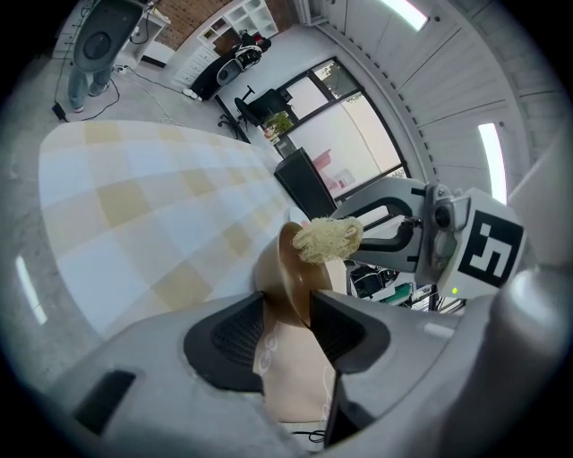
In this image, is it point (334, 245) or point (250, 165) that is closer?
point (334, 245)

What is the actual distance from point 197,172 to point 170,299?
0.124 meters

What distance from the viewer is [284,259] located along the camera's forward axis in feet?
0.543

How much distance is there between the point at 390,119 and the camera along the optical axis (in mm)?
1774

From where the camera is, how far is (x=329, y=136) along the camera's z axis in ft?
7.589

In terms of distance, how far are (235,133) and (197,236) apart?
284.6 centimetres

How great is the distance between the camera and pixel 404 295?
2.321m

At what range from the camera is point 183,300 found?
0.070 meters

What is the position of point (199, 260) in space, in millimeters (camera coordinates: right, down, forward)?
(-68, 27, 93)

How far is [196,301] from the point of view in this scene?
0.251 feet

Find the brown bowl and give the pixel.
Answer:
(285, 274)

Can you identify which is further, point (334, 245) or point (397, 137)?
point (397, 137)

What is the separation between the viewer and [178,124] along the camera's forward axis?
1.082 m

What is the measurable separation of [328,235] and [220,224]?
104mm

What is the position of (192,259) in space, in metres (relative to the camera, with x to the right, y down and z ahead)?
(-0.070, 0.026, 0.088)

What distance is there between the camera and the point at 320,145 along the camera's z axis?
241.9cm

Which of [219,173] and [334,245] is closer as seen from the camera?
[334,245]

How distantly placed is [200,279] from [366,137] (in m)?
3.167
